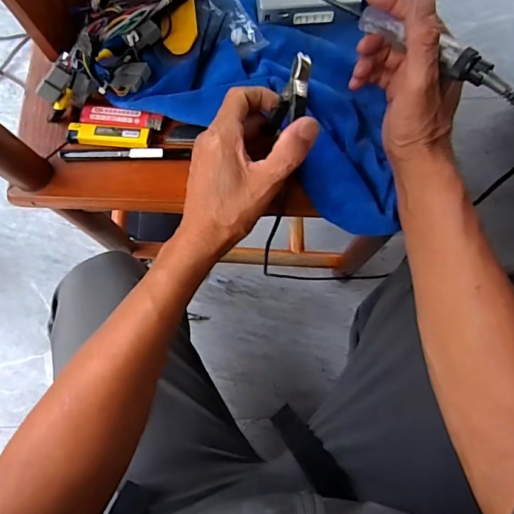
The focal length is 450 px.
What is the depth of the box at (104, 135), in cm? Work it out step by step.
Endpoints: (68, 132), (149, 139)
Actual size: about 7.9 cm
Size in the image = sqrt((149 - 68)^2 + (139 - 132)^2) = 81 px
Depth = focal length * actual size / size in the image = 450 * 7.9 / 81 = 43.9 cm
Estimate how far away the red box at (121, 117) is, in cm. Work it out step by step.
Endpoints: (80, 113), (163, 121)
Actual size: about 8.2 cm
Size in the image = sqrt((163 - 80)^2 + (121 - 113)^2) = 83 px
Depth = focal length * actual size / size in the image = 450 * 8.2 / 83 = 44.5 cm
